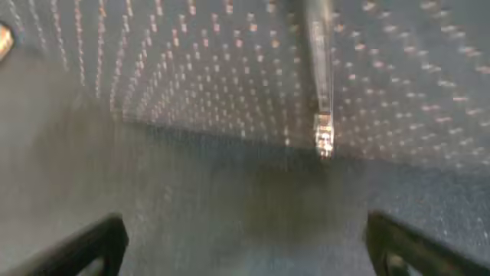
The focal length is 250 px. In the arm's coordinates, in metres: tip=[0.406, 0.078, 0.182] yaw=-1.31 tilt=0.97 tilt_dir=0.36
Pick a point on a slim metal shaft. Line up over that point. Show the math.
Slim metal shaft: pixel (320, 84)
Where the gripper would land: (275, 258)
Offset right in the image ≈ 0.045 m
Offset up in the image ≈ 0.105 m
Image right, in the arm's axes = (cos(yaw), sin(yaw)) = (cos(-1.31), sin(-1.31)) = (0.258, -0.966)
Image up, in the arm's axes = (-sin(yaw), cos(yaw)) = (0.966, 0.258)
Move = offset right * image right + offset up * image up = 0.045 * (0.258, -0.966) + 0.105 * (0.966, 0.258) = (0.113, -0.016) m
Goal = tip + move = (0.406, 0.078) + (0.113, -0.016) = (0.519, 0.062) m
Distance to move = sqrt(0.113^2 + (-0.016)^2) = 0.114 m
Lined up before the move (within 0.02 m)? 0.114 >= 0.02, so no
